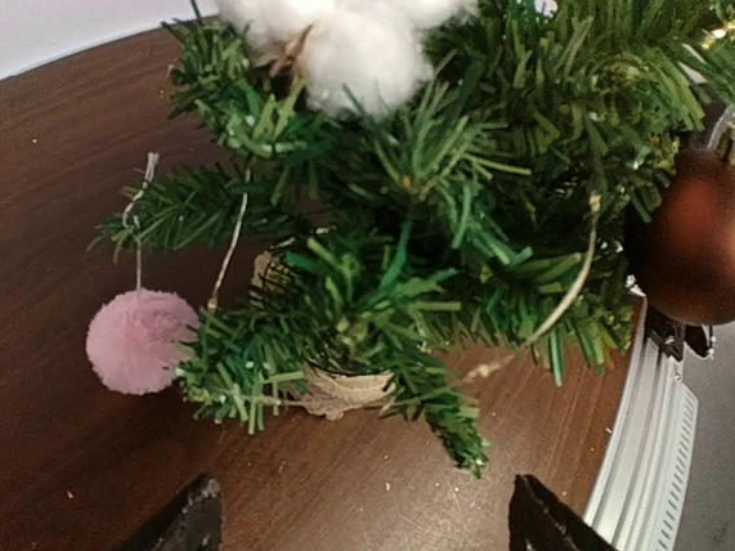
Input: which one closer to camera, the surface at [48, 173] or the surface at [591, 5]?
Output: the surface at [591, 5]
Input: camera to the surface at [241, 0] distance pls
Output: 8.9 cm
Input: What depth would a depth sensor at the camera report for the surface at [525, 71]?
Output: 9.2 cm
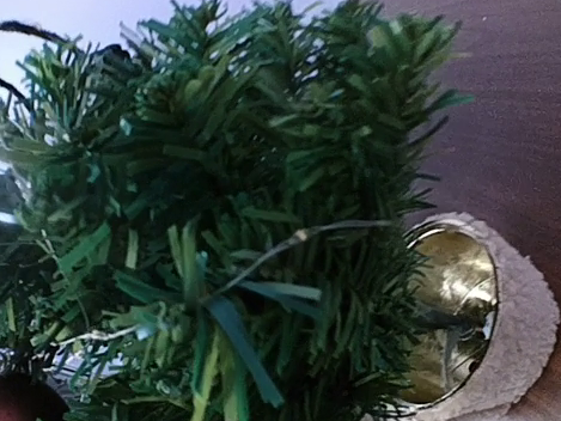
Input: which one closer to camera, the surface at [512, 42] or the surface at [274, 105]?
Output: the surface at [274, 105]
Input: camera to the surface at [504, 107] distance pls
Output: 26.2 cm
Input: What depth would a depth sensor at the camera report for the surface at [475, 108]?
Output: 29.1 cm
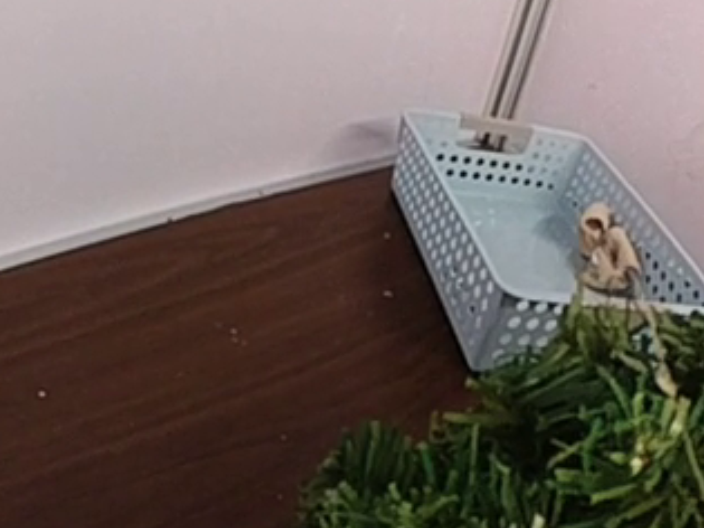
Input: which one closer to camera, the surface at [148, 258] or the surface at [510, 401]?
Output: the surface at [510, 401]
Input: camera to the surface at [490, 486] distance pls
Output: 15.7 cm
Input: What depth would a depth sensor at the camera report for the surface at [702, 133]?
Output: 75.0 cm
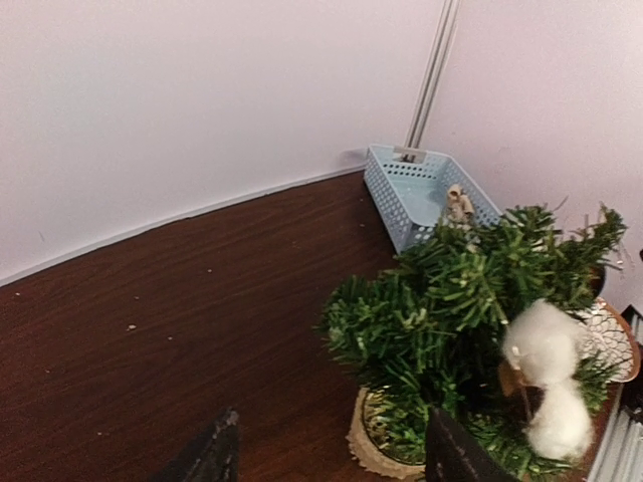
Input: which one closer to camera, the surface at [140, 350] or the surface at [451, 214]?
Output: the surface at [140, 350]
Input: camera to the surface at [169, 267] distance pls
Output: 45.1 cm
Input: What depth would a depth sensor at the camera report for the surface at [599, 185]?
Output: 55.9 cm
